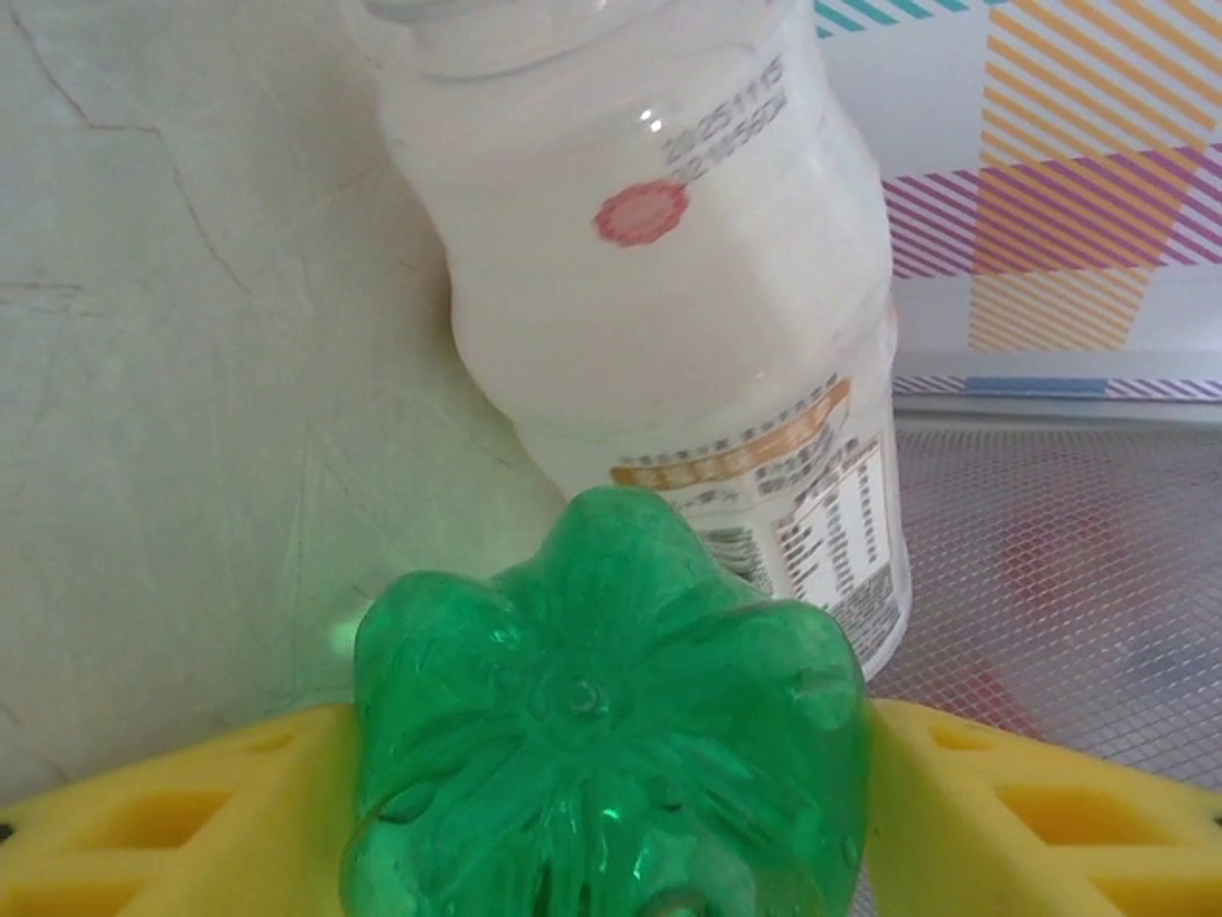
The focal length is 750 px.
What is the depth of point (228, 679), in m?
0.09
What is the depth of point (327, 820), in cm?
7.6
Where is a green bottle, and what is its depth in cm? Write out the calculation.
Position in the image: (600, 726)
Edges: (356, 702), (865, 702)
Apparent span = 865 - 356 = 509 px
True span: about 5.6 cm
Depth = focal length * true span / apparent span = 750 * 5.6 / 509 = 8.3 cm
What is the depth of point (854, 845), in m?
0.08
